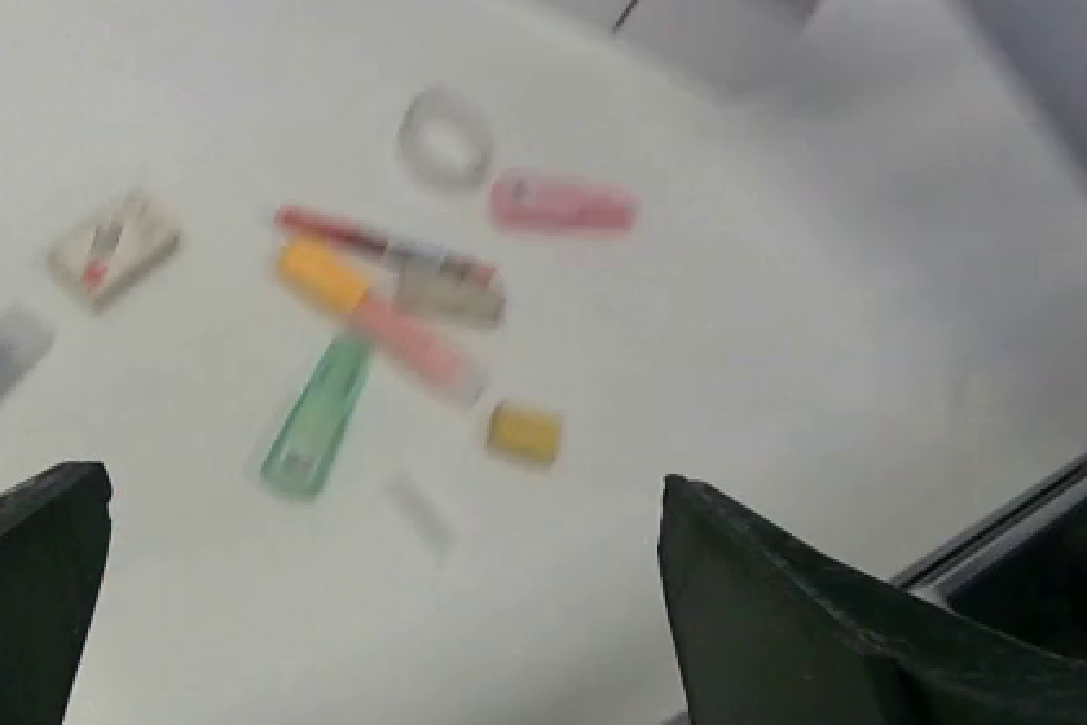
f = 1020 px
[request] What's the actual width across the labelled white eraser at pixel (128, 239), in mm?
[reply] 35mm
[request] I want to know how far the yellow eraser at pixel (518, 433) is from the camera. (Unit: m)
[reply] 0.494m
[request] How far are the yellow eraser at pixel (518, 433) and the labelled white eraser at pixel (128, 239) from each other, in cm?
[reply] 20.5cm
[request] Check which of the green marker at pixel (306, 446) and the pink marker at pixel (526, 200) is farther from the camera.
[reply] The pink marker
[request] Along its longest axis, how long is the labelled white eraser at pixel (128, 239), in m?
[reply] 0.056m
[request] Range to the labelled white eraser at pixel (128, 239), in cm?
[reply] 46.6cm
